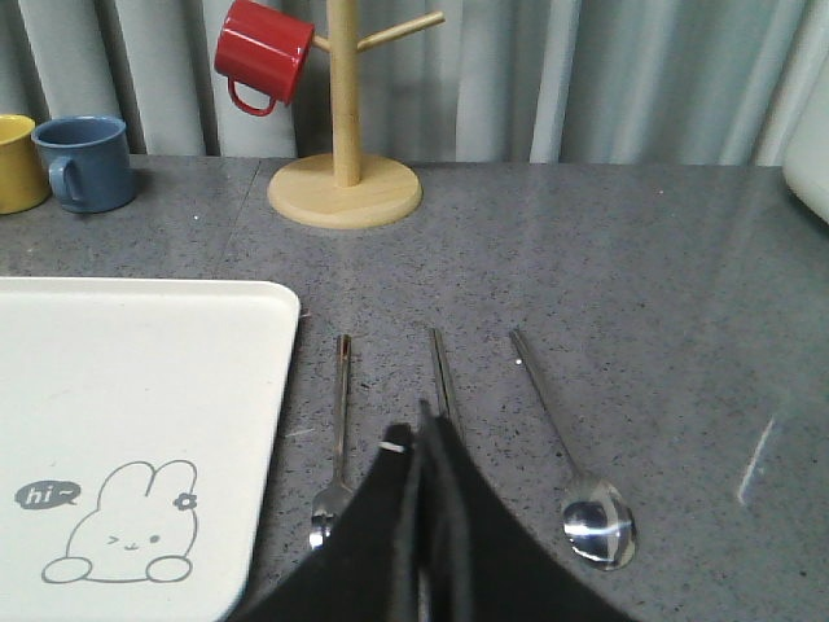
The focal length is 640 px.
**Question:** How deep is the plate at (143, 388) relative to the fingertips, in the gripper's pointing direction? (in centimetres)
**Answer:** 25.1 cm along the approach axis.

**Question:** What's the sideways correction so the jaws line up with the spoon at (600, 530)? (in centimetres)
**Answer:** 9.2 cm to the right, roughly.

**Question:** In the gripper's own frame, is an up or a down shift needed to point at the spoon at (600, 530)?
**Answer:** Move the gripper down.

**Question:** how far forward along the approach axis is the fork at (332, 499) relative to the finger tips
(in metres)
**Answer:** Roughly 0.177 m.

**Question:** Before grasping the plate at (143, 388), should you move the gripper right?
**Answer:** no

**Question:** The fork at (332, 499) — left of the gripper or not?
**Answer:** yes

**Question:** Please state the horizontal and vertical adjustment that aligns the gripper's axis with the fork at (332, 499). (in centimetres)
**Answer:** Aligning the claw with the fork at (332, 499) in the gripper's own frame takes 4.5 cm to the left and 14.6 cm down.

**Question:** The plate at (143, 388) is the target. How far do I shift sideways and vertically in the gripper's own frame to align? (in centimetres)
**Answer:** It's 17.0 cm to the left and 12.1 cm down.

